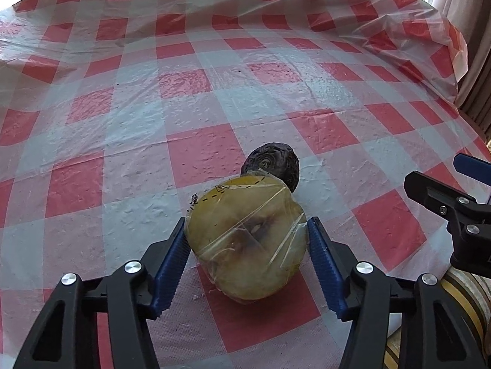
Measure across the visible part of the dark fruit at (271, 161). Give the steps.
Physical size ≈ 3.4 cm
Endpoints: (249, 154), (299, 171)
Size in pixels = √((299 − 249)² + (171 − 154)²) = 53 px
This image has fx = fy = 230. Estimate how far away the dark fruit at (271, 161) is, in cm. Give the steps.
Distance = focal length × physical size / size in pixels = 230 × 3.4 / 53 = 14.8 cm
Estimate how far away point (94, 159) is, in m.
0.161
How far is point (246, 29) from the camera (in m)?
0.393
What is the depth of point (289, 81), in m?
0.263
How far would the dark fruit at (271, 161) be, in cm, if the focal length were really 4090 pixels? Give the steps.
Distance = focal length × physical size / size in pixels = 4090 × 3.4 / 53 = 262.4 cm
